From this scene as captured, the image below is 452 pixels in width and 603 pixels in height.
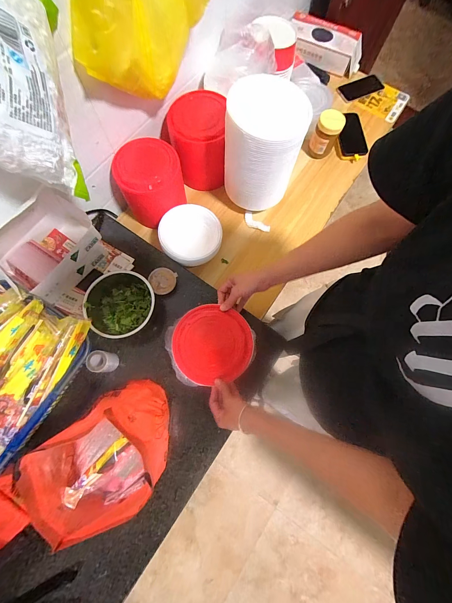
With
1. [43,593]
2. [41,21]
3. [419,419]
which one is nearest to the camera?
[419,419]

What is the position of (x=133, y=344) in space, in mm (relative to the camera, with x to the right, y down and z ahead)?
(-215, 100, 599)

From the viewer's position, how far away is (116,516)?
1.231 feet

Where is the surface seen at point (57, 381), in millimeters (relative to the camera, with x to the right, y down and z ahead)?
(-315, 149, 480)

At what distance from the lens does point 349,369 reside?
0.360 metres

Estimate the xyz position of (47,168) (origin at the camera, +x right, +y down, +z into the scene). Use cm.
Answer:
(-24.7, -18.3, 35.6)

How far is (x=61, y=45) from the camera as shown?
0.402 metres

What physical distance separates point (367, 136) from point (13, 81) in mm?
974

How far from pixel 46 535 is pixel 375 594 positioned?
1.469 meters

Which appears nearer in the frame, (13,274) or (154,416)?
(154,416)

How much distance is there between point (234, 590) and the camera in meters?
1.096

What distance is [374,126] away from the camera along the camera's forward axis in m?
0.856

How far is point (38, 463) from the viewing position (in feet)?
1.375

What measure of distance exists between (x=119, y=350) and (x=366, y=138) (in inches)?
40.19

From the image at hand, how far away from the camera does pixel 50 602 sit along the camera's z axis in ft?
1.474

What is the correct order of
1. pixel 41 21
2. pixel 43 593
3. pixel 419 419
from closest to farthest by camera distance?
pixel 419 419, pixel 41 21, pixel 43 593

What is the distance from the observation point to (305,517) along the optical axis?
117.0 cm

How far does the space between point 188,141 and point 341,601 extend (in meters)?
1.825

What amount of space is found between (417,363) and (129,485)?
493 mm

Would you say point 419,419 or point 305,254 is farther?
point 305,254

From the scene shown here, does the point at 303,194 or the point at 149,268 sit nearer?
the point at 149,268

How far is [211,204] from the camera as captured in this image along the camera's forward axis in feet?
2.459

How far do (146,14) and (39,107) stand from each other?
289 mm
